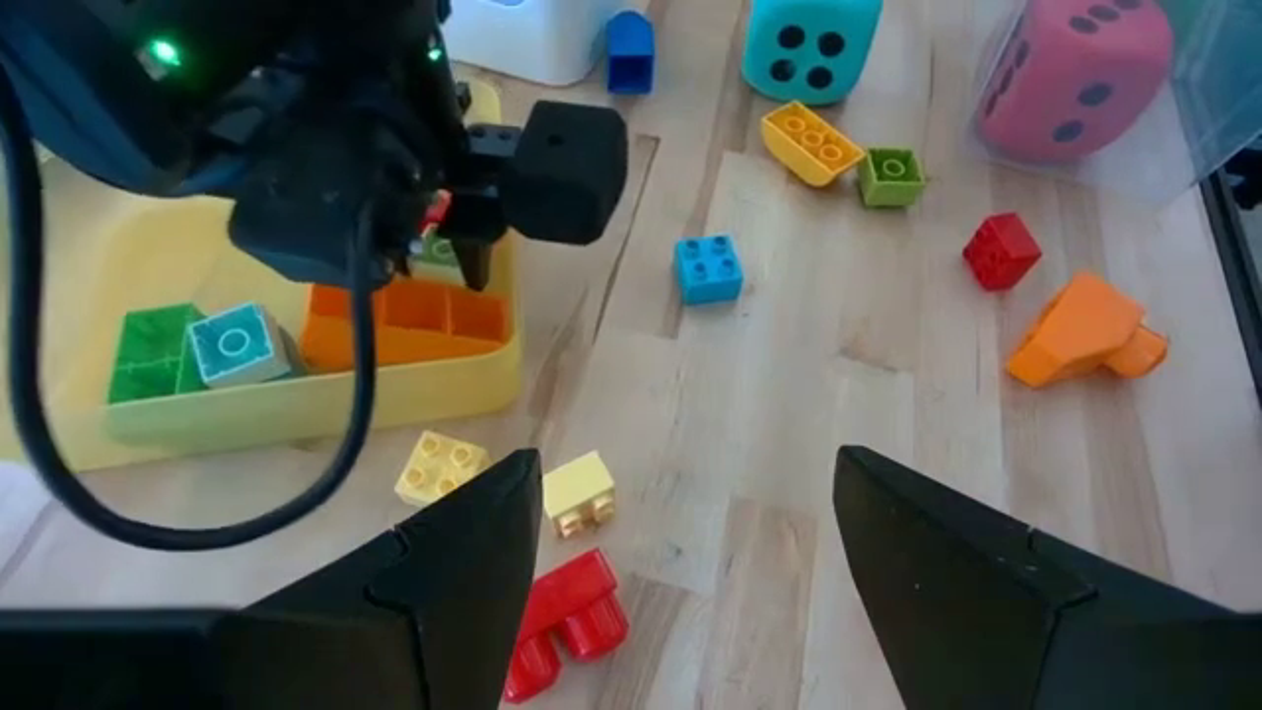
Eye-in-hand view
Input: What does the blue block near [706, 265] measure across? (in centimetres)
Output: 3.5 cm
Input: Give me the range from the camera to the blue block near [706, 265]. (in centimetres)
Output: 35.7 cm
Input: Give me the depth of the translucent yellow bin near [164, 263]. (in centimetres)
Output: 37.2 cm
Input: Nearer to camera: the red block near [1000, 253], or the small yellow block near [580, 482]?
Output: the small yellow block
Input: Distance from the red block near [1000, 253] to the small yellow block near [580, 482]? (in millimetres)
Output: 271 mm
